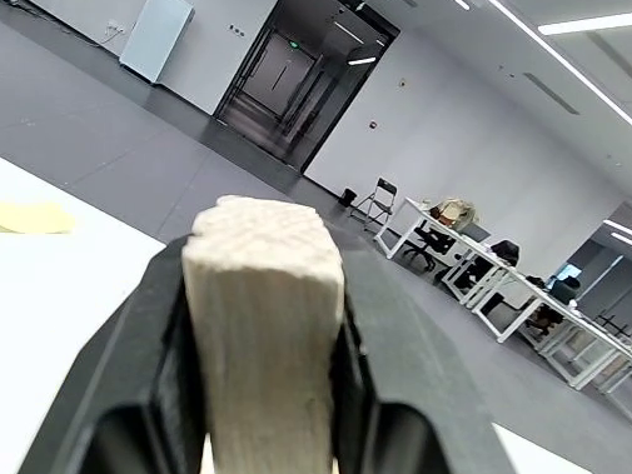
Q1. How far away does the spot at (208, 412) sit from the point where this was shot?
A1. 6.8 cm

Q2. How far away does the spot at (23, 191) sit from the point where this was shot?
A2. 39.7 cm

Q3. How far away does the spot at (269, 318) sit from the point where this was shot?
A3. 6.0 cm

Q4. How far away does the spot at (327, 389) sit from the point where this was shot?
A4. 6.5 cm

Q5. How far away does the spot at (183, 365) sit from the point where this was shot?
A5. 5.9 cm

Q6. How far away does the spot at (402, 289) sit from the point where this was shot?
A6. 6.8 cm

